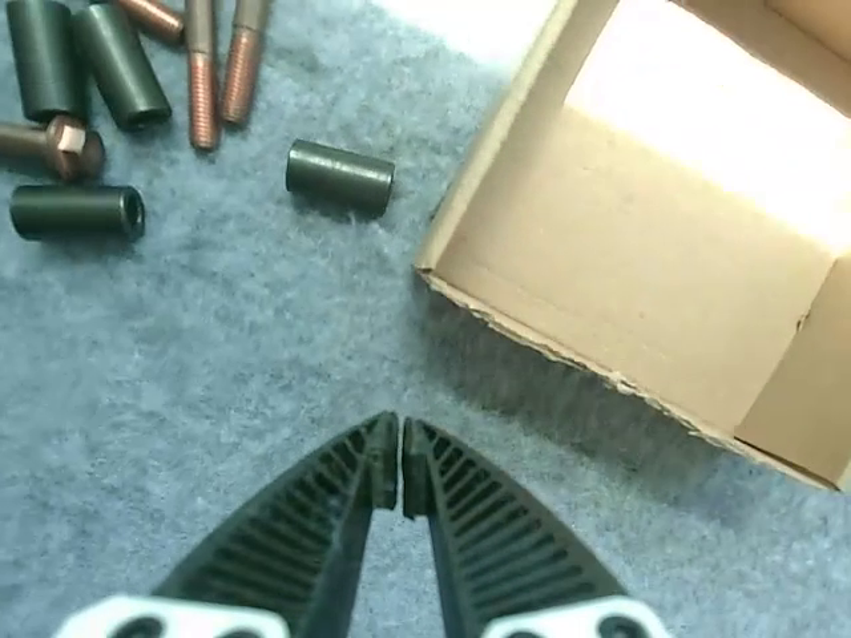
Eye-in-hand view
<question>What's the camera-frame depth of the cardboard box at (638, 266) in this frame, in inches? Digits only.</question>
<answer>8.8</answer>
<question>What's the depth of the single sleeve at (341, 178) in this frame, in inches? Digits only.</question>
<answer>7.7</answer>
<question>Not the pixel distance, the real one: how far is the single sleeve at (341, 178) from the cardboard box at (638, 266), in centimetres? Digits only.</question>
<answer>11.3</answer>
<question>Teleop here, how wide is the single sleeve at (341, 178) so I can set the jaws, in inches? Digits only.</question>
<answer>0.9</answer>
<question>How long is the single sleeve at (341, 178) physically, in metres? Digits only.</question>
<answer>0.034</answer>
